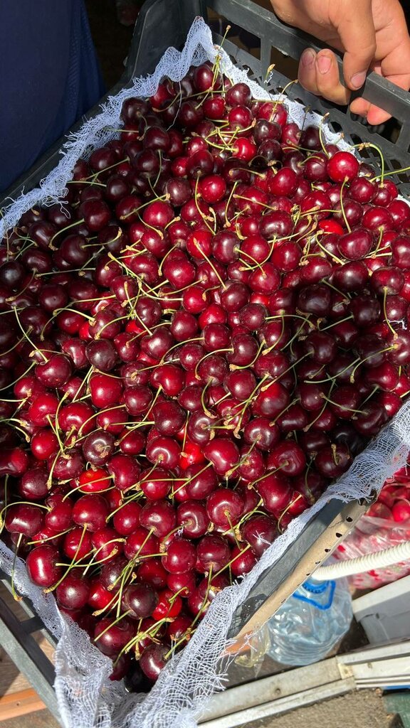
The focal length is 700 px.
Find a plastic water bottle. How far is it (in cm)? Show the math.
Pixel: (311, 623)
Edge pixels: (275, 661), (347, 581)
Span in pixels = √((347 - 275)² + (661 - 581)²) = 108 px
Physical span ≈ 15.0 cm
Distance = focal length · physical span / span in pixels = 700 · 15.0 / 108 = 97.2 cm
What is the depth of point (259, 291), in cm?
76.3
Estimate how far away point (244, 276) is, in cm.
77.1
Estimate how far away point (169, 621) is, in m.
0.67
